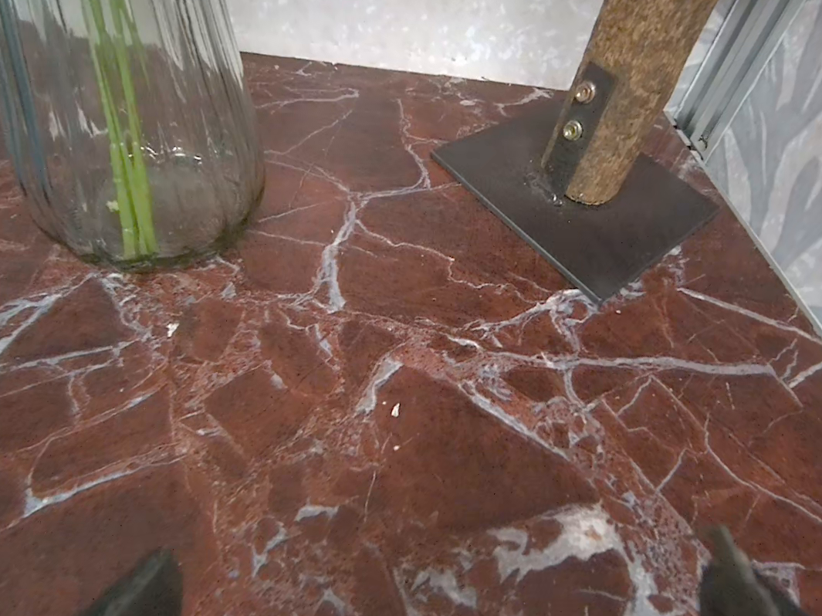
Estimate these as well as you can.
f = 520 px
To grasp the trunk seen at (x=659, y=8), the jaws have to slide right.
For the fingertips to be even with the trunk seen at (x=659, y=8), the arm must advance 9 in.
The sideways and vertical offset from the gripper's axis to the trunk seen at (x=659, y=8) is 4 in to the right and 3 in up.
